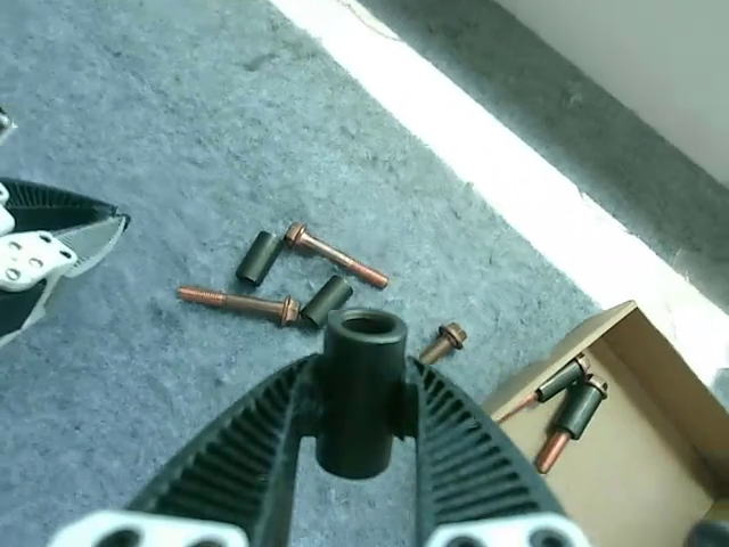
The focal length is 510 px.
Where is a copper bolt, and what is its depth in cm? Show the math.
Location: (297, 236)
Endpoints: (287, 230), (387, 280)
Size in pixels = √((387 - 287)² + (280 - 230)²) = 112 px
Actual size ≈ 7.4 cm
Depth = focal length · actual size / size in pixels = 510 · 7.4 / 112 = 33.7 cm
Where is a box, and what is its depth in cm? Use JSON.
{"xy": [646, 470], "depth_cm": 34.2}
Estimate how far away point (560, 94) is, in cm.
45.1
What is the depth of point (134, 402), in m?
0.293
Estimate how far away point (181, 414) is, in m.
0.296
